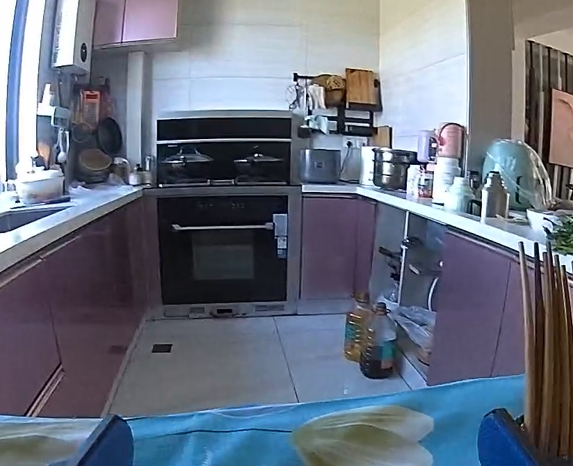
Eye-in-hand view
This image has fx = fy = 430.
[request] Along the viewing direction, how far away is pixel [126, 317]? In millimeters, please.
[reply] Somewhere near 1979 millimeters.
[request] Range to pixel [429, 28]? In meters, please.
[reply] That's 2.130 meters.
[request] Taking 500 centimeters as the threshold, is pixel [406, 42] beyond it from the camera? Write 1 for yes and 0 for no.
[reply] 0
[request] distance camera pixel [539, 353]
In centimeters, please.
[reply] Looks like 24.2 centimeters.
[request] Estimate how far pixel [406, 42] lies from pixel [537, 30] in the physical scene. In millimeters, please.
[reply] About 1431 millimeters, straight-line.
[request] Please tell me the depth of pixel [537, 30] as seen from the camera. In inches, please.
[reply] I'd say 111.3 inches.
